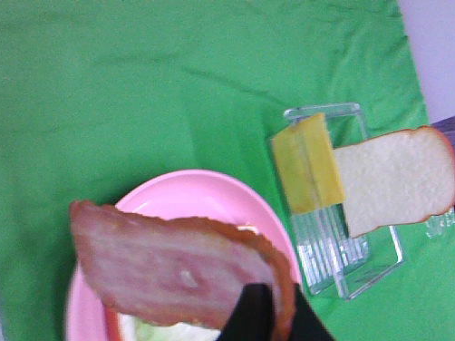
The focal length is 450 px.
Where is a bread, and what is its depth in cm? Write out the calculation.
Pixel: (400, 176)
Edges: (388, 134), (408, 222)
Apparent size = sqrt((408 - 388)**2 + (222 - 134)**2) = 90 px
Real size ~ 10.0 cm
Distance from the camera = focal length * real size / apparent size = 450 * 10.0 / 90 = 50.0 cm
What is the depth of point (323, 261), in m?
0.488
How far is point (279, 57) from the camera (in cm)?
52.1
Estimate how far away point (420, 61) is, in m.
0.816
